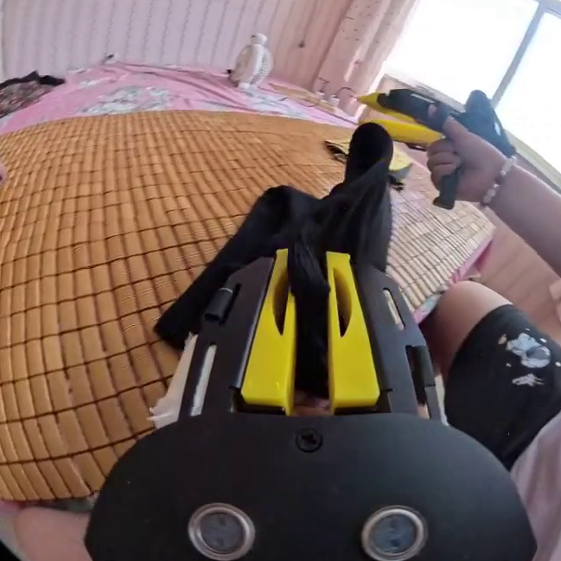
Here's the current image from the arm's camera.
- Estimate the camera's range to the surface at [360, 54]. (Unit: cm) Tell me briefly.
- Close to 116.1 centimeters.
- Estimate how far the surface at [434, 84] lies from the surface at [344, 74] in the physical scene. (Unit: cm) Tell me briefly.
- Around 66.7 centimeters, point to point.
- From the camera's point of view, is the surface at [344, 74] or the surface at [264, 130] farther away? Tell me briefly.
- Looks like the surface at [344, 74].
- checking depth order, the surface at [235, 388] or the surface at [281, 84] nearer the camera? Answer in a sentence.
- The surface at [235, 388] is the nearer one.
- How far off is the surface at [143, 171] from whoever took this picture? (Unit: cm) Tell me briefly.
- Looks like 36.3 centimeters.
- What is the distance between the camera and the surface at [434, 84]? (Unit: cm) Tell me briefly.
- Looks like 107.4 centimeters.
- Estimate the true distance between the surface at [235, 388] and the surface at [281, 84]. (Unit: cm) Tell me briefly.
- roughly 175.4 centimeters
